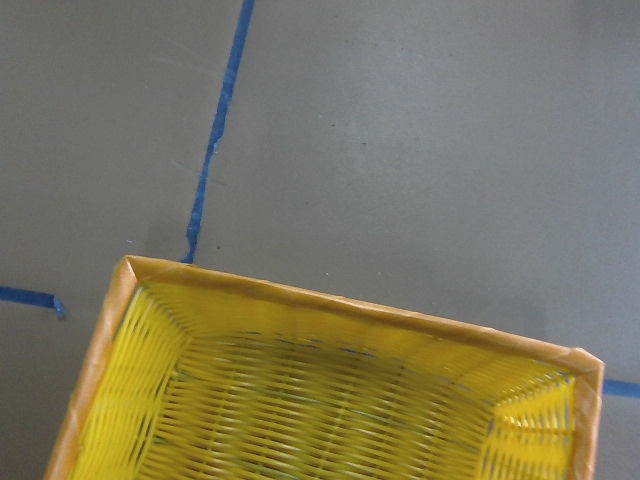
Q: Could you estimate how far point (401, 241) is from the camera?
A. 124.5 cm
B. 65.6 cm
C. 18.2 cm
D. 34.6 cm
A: D
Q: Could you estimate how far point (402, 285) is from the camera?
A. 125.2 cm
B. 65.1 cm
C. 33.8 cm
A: C
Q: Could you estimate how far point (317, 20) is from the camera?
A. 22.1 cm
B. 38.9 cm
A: B
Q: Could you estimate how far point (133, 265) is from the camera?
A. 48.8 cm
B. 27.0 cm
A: B
